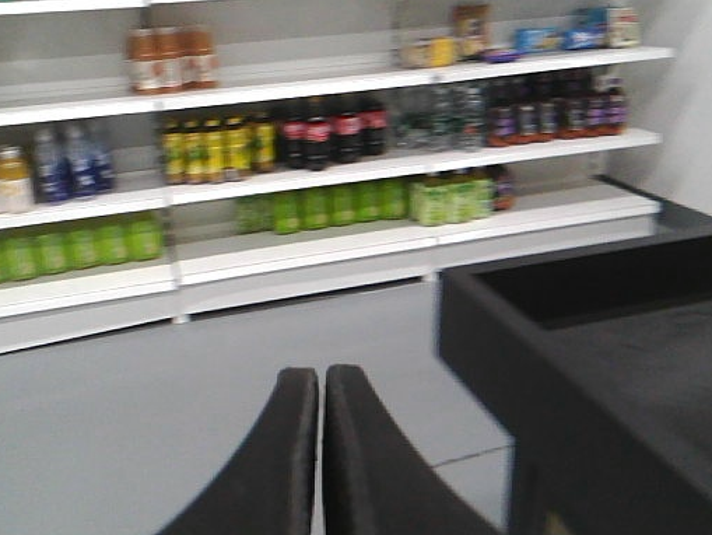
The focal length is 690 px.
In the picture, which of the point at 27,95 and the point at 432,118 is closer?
the point at 27,95

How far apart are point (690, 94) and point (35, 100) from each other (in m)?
2.29

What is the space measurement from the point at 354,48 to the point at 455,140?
0.49 metres

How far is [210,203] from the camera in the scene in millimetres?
2509

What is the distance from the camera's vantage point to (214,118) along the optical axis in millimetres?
2270

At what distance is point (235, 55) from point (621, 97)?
1.39m

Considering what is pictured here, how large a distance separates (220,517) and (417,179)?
2.48 meters

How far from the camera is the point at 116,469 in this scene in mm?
1580

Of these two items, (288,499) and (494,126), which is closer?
(288,499)

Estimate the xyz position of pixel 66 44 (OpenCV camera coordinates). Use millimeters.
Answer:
(-926, -714, 2160)

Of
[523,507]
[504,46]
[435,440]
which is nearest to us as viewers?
[523,507]

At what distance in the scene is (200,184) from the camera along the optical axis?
7.359 ft

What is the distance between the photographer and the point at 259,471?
0.08 metres

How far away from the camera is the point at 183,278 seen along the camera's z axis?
7.188 ft

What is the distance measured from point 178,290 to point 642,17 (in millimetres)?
2064

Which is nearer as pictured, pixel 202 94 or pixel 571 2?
pixel 202 94

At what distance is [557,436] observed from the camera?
0.55 metres

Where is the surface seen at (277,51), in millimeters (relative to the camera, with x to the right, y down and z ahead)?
(-275, -757, 2393)

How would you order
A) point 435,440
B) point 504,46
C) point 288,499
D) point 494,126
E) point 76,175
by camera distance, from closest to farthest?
1. point 288,499
2. point 435,440
3. point 76,175
4. point 494,126
5. point 504,46

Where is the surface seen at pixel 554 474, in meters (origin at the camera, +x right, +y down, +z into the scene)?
(0.155, 0.162, 0.563)

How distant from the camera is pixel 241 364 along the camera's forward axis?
78.56 inches

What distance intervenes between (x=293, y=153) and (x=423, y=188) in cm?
48.3

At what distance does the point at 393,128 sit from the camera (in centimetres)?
259.8
